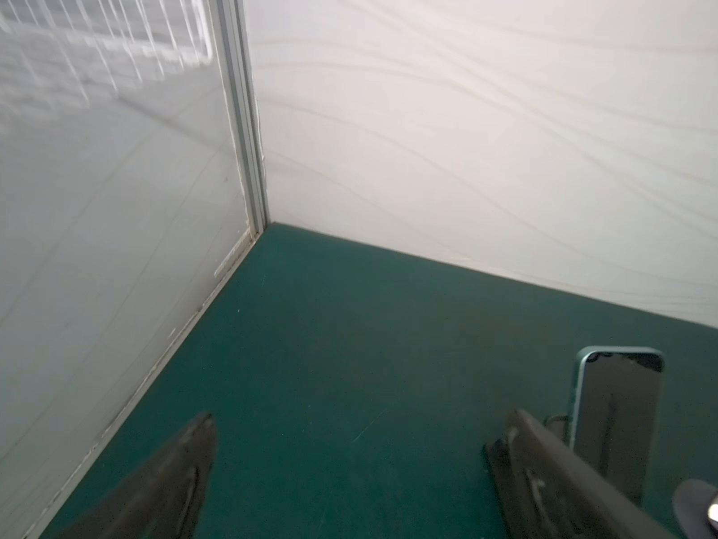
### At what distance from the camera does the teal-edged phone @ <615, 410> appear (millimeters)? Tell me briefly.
The estimated depth of the teal-edged phone @ <615, 410> from the camera is 239 mm.

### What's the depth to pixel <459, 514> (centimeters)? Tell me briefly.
Pixel <459, 514> sits 30.3 cm from the camera.

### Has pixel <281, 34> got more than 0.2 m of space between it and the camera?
Yep

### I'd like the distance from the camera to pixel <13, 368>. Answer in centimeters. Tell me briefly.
The z-distance from the camera to pixel <13, 368> is 25.4 cm.

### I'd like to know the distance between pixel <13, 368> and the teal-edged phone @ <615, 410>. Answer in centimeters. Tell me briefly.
A string stretched from pixel <13, 368> to the teal-edged phone @ <615, 410> would measure 49.1 cm.

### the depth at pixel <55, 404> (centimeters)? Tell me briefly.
Pixel <55, 404> lies at roughly 29.5 cm from the camera.

